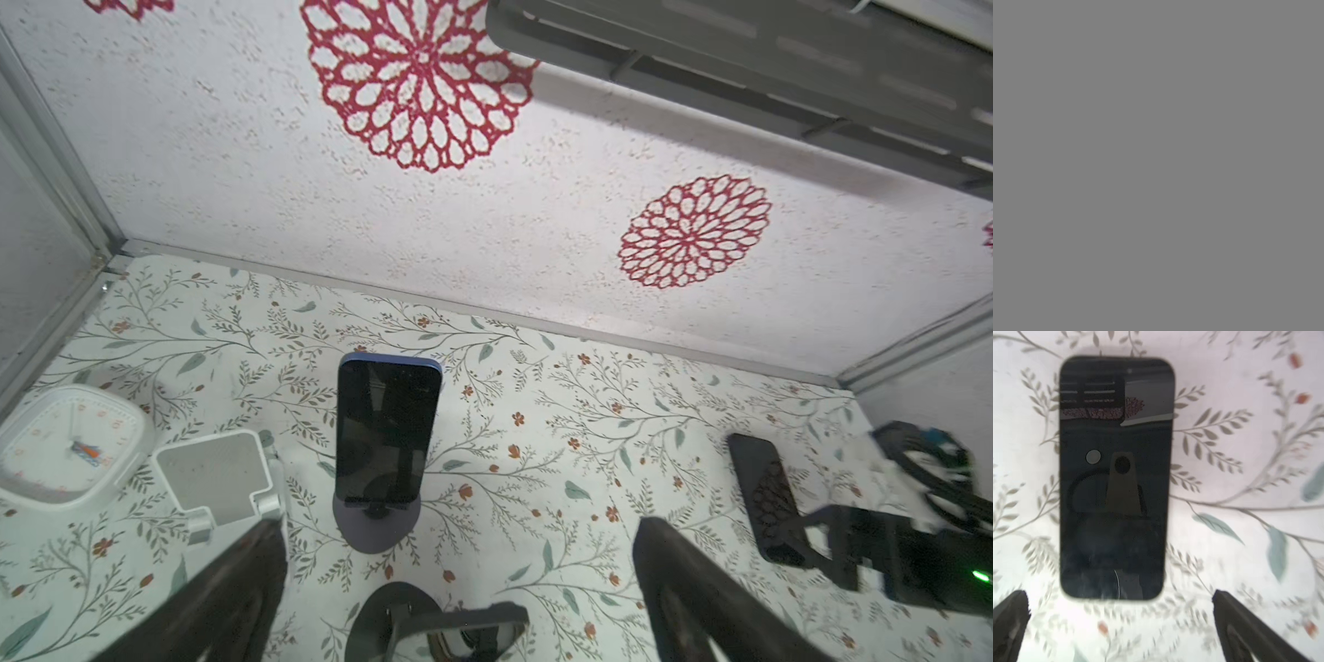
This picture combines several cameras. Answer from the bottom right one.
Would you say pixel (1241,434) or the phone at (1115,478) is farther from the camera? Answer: pixel (1241,434)
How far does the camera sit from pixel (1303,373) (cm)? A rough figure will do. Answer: approximately 15 cm
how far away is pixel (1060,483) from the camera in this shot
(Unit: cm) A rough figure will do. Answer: approximately 12 cm
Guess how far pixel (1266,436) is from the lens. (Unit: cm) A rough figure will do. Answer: approximately 15 cm
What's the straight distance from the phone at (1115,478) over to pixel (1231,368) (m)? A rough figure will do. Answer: approximately 0.10 m
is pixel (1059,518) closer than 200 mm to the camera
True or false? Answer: true
